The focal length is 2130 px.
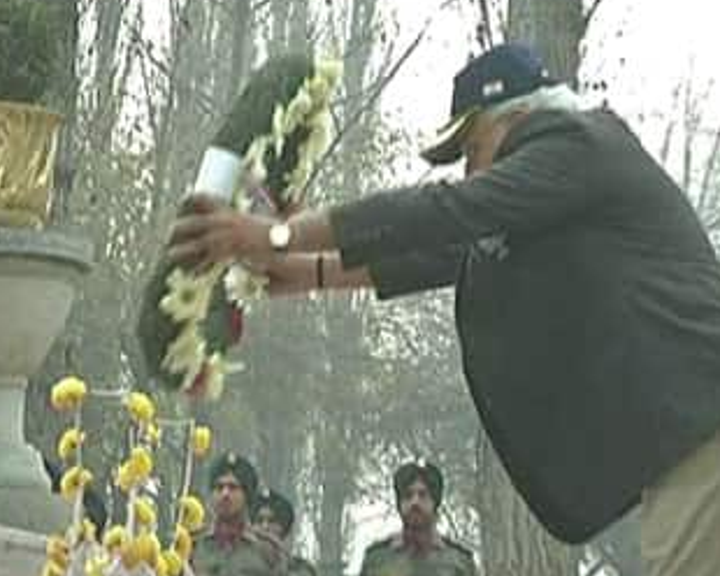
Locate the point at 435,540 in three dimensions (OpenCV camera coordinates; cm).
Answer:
(32, 108, 912)

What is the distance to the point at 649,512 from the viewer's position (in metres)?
3.45

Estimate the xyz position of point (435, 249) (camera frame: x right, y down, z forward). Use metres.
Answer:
(0.13, -0.06, 3.55)

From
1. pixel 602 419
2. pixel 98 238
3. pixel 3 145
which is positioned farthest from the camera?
pixel 98 238

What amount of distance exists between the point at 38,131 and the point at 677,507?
128 inches

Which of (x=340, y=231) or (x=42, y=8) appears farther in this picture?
(x=42, y=8)

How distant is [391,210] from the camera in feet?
11.5

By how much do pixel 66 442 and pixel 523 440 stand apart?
1.28m

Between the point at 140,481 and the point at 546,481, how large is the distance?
113 cm

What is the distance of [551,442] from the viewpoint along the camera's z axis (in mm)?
3515

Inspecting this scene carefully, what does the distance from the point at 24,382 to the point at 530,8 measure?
5442mm

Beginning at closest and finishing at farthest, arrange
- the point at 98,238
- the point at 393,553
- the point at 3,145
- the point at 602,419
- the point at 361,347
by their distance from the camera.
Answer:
the point at 602,419
the point at 3,145
the point at 393,553
the point at 98,238
the point at 361,347

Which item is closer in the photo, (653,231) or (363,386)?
(653,231)

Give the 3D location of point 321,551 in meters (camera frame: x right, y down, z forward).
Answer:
(-0.61, 4.17, 33.69)

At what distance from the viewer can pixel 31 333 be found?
5894mm

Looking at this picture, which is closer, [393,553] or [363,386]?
[393,553]

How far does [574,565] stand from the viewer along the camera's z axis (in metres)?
11.0

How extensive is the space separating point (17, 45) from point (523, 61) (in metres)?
3.21

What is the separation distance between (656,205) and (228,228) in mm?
718

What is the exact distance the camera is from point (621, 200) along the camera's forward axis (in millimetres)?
3512

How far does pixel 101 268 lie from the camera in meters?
24.1

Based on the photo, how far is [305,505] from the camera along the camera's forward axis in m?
33.8

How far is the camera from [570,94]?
3.68 m
